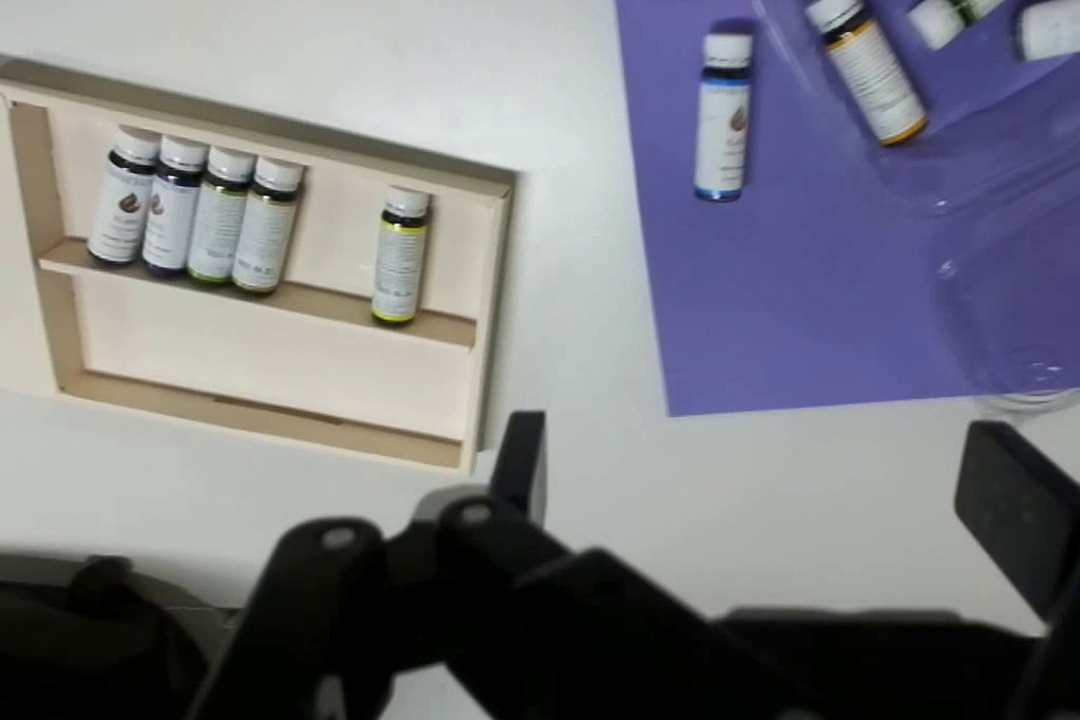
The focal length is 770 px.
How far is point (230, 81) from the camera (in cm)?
40.0
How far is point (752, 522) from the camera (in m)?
0.51
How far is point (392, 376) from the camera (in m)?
0.47
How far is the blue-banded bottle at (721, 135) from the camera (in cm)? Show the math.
Real size ≈ 8.2 cm
Edge pixels: (718, 199), (728, 24)
Size in the image = √((728 - 718)² + (199 - 24)²) = 175 px
Distance = focal length · real size / size in the image = 770 · 8.2 / 175 = 36.1 cm
